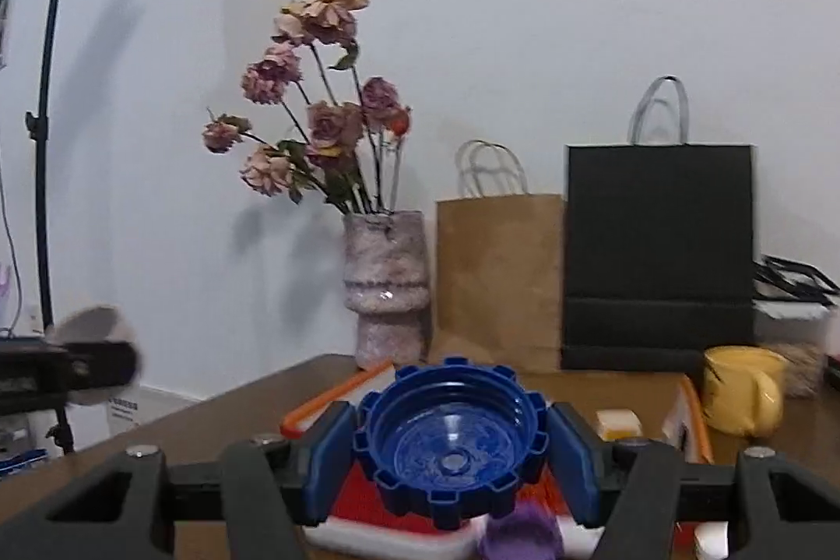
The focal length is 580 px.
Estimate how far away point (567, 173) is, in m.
0.75
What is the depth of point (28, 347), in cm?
14.0
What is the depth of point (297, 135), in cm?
101.7
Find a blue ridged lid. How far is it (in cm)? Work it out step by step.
Position in the image: (451, 445)
Opposite edges: (360, 464), (547, 423)
Span in pixels = √((547 - 360)² + (464 - 423)²) = 191 px
True span ≈ 4.5 cm
Depth = focal length · true span / span in pixels = 580 · 4.5 / 191 = 13.7 cm
